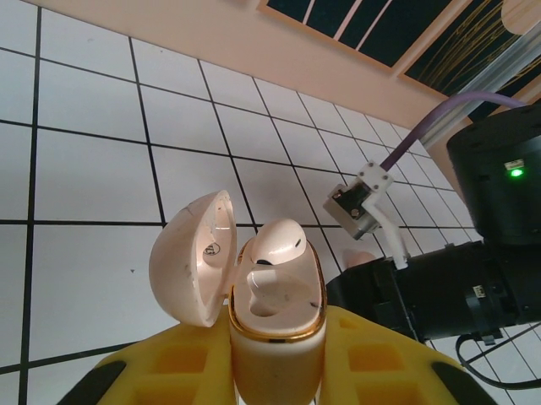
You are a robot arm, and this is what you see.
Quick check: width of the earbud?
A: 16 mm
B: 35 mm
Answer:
A
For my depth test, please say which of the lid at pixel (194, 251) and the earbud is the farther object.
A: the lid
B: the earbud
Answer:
B
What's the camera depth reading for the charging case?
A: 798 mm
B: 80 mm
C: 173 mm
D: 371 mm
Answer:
B
